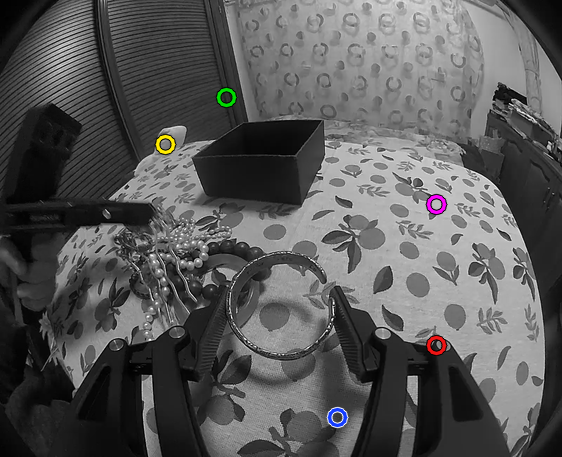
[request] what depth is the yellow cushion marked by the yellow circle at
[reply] Roughly 567 millimeters from the viewpoint.
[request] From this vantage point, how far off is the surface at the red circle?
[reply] It's 60 millimeters away.
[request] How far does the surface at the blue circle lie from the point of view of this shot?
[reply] Somewhere near 87 millimeters.
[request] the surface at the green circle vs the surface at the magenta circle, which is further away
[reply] It would be the surface at the green circle.
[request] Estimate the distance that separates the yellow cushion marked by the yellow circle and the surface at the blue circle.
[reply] Around 734 millimeters.
